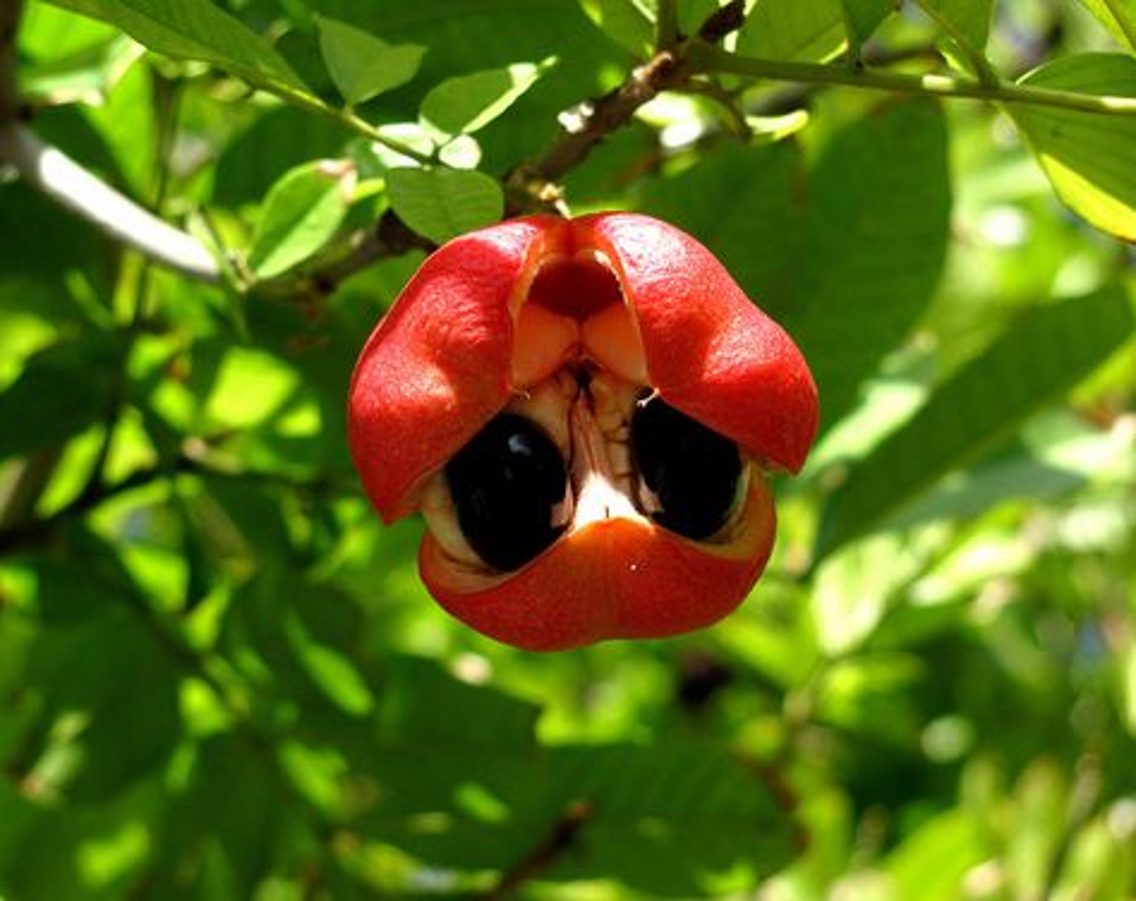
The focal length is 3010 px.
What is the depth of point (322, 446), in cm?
68.1
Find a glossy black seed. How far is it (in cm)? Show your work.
Position in the image: (509, 490)
Edge pixels: (504, 569), (509, 413)
Apparent size = sqrt((509 - 504)**2 + (569 - 413)**2) = 156 px
Real size ~ 2.5 cm
Depth = focal length * real size / apparent size = 3010 * 2.5 / 156 = 48.2 cm
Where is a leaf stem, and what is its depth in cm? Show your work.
Position in the image: (348, 121)
Edge pixels: (274, 87), (432, 161)
Apparent size = sqrt((432 - 274)**2 + (161 - 87)**2) = 174 px
Real size ~ 3.0 cm
Depth = focal length * real size / apparent size = 3010 * 3.0 / 174 = 51.9 cm
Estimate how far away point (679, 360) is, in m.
0.473
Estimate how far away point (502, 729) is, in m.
0.683
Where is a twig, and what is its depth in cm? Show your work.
Position in the image: (590, 130)
Edge pixels: (509, 202), (677, 53)
Apparent size = sqrt((677 - 509)**2 + (202 - 53)**2) = 225 px
Real size ~ 3.8 cm
Depth = focal length * real size / apparent size = 3010 * 3.8 / 225 = 50.8 cm
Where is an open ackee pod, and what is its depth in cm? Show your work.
Position in the image: (583, 430)
Edge pixels: (382, 324), (775, 525)
Apparent size = sqrt((775 - 382)**2 + (525 - 324)**2) = 441 px
Real size ~ 7.0 cm
Depth = focal length * real size / apparent size = 3010 * 7.0 / 441 = 47.8 cm
